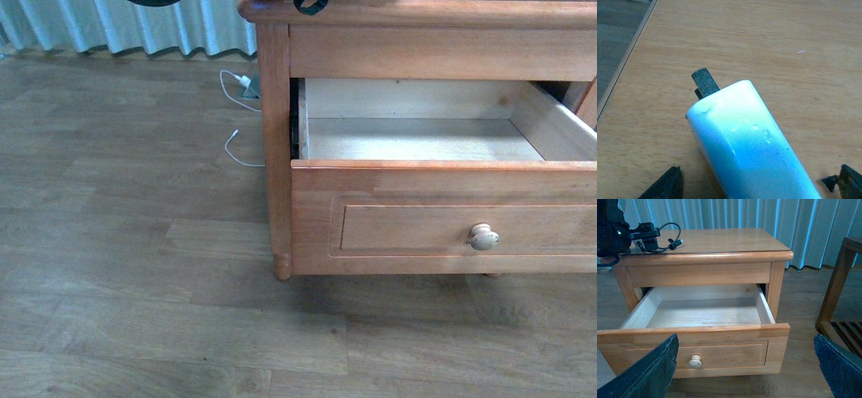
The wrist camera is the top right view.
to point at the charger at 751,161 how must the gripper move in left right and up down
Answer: 0.4 cm to the left and 1.6 cm up, roughly.
